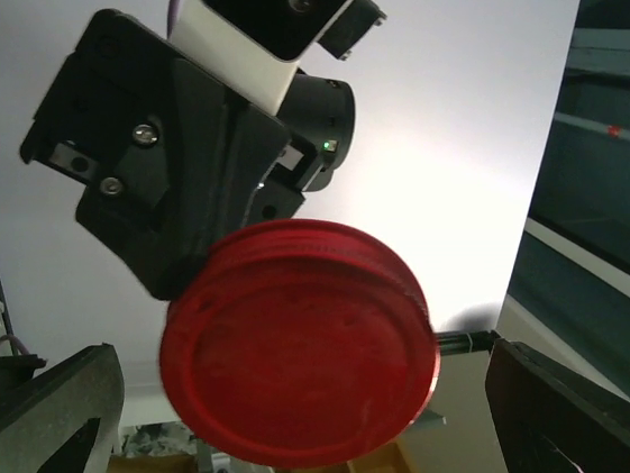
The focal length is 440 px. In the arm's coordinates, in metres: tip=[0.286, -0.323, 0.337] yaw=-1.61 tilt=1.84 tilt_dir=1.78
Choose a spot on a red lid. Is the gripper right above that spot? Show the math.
Red lid: at (301, 355)
Going straight down, the gripper lands at: (304, 368)
Gap right in the image: about -0.002 m
Gap up in the image: about -0.002 m
Image right, in the arm's axes = (cos(yaw), sin(yaw)) = (cos(-1.61), sin(-1.61)) = (-0.039, -0.999)
Image up, in the arm's axes = (-sin(yaw), cos(yaw)) = (0.999, -0.039)
Move = gap right * image right + gap up * image up = -0.002 * (-0.039, -0.999) + (-0.002) * (0.999, -0.039) = (-0.002, 0.002) m
Target = tip + move = (0.286, -0.323) + (-0.002, 0.002) = (0.284, -0.321) m
Distance to move = sqrt((-0.002)^2 + 0.002^2) = 0.003 m
Lined up (within 0.02 m)? 0.003 < 0.02, so yes
